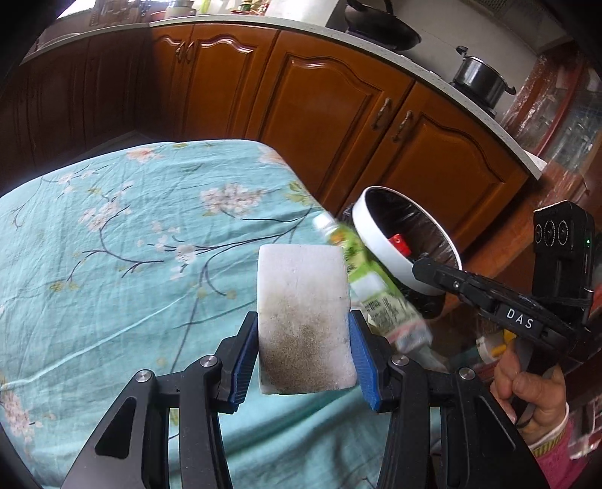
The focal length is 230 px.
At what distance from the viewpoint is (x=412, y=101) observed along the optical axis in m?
0.471

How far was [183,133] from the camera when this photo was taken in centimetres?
96.8

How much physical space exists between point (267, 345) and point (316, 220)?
0.718 feet

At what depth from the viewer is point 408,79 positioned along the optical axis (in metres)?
0.440

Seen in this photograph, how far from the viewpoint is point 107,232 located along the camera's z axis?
0.188 meters

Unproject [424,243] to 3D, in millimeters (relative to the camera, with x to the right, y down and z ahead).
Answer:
(215, -18, 379)

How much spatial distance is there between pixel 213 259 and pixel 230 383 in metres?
0.174

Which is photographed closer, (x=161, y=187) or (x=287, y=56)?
(x=161, y=187)

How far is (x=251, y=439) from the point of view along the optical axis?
5.23 inches

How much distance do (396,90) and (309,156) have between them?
0.357m

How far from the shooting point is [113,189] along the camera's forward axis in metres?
0.222

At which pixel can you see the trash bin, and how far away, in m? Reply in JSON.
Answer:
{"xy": [367, 225], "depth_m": 0.286}

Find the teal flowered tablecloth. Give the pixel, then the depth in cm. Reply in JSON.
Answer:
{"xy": [112, 245], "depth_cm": 18.3}

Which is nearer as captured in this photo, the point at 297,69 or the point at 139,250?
the point at 139,250

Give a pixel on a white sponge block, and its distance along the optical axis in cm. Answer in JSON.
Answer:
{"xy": [305, 313], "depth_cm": 11.4}

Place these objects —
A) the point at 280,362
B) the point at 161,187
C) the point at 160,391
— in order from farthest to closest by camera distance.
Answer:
1. the point at 161,187
2. the point at 280,362
3. the point at 160,391

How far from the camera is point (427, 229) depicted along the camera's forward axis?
38.0 cm

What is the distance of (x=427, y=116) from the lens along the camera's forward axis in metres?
0.472

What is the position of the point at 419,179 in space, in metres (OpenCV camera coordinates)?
(0.322, -0.209, 0.580)

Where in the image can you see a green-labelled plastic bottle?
(373,286)

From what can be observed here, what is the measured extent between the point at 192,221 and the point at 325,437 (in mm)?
250
